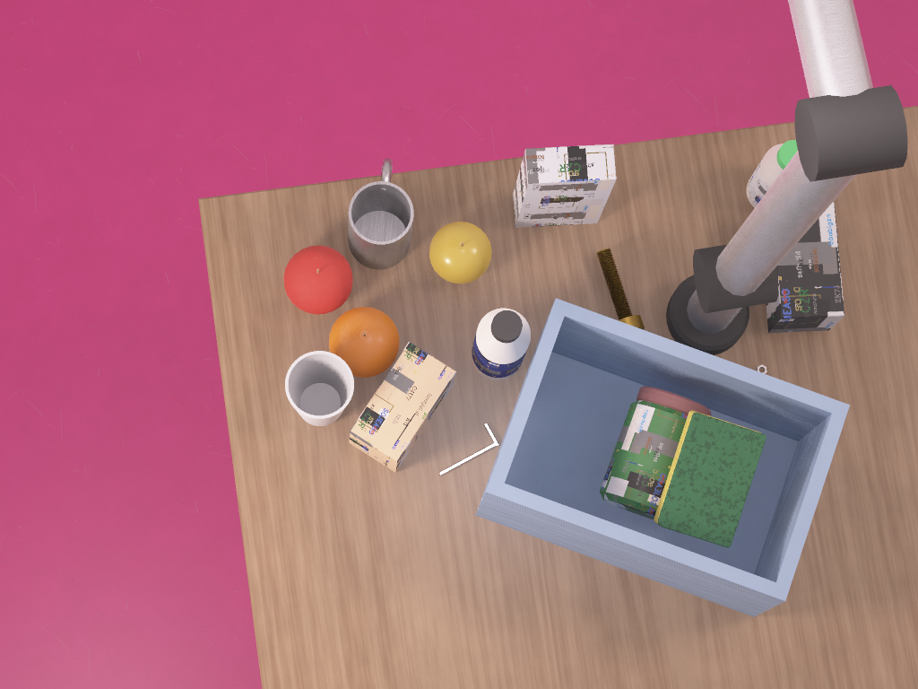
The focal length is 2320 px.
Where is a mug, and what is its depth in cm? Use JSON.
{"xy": [380, 222], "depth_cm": 240.8}
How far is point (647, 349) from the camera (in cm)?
223.8
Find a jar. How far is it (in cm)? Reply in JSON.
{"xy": [646, 450], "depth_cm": 224.1}
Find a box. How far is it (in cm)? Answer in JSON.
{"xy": [809, 282], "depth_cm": 234.8}
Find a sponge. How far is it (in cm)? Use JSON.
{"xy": [709, 479], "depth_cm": 221.0}
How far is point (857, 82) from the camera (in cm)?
172.6
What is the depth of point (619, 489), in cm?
224.2
